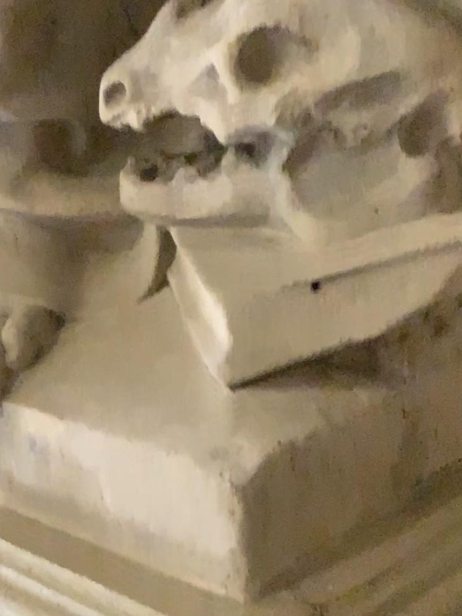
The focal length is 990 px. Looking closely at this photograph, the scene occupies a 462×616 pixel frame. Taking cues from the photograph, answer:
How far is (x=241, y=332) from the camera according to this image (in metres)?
0.96

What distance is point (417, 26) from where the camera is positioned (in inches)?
38.0

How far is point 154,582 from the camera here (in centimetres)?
95

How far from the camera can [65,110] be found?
1211 millimetres

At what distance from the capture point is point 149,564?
984 mm

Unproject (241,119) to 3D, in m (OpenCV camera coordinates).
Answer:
(0.01, -0.19, 0.98)

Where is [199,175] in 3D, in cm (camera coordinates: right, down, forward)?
(-3, -15, 111)

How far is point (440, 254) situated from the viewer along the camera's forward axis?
0.99 m

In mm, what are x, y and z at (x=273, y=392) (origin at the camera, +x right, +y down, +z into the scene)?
(43, 84, 982)

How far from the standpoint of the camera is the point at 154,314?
1.16 meters

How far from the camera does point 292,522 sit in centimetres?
95

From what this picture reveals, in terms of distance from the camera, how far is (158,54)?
1.06 metres
